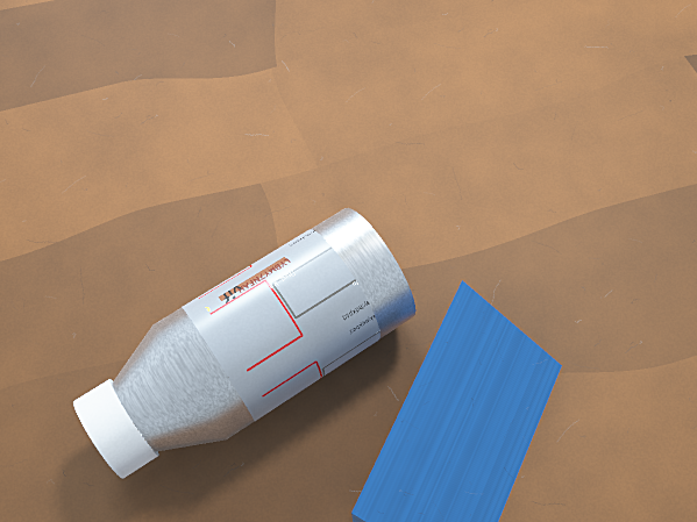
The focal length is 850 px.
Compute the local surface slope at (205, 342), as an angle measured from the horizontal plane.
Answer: 2°
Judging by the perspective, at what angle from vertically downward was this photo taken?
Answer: 25°
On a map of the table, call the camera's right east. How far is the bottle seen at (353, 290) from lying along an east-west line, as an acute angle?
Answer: 34°
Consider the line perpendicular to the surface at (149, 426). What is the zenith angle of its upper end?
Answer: 45°
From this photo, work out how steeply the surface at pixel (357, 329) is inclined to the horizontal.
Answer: 62°
